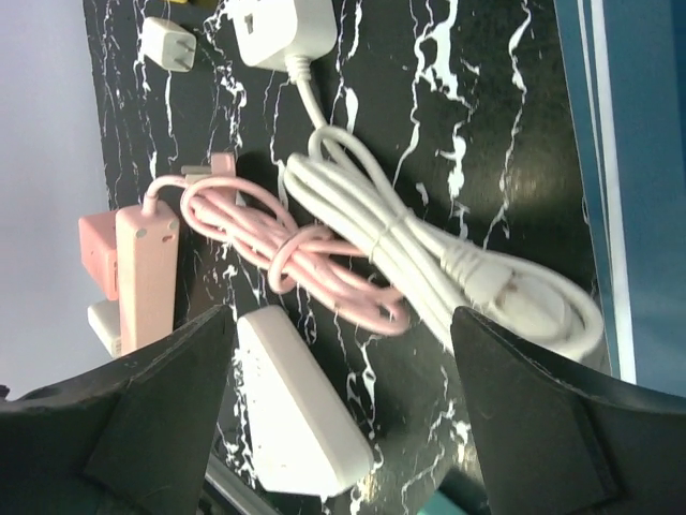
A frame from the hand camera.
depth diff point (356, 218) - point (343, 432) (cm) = -5.5
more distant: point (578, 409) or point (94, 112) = point (94, 112)
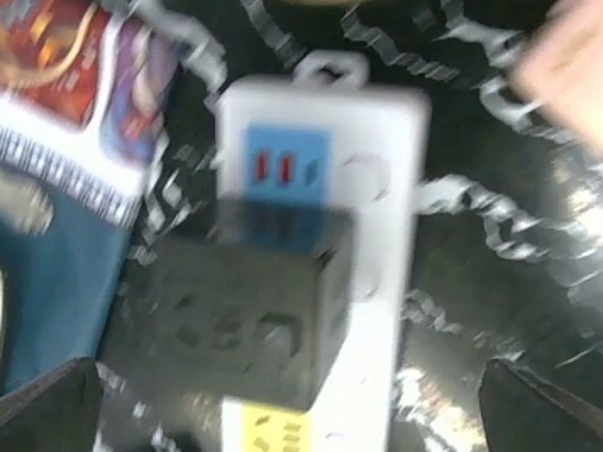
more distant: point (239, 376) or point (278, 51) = point (278, 51)
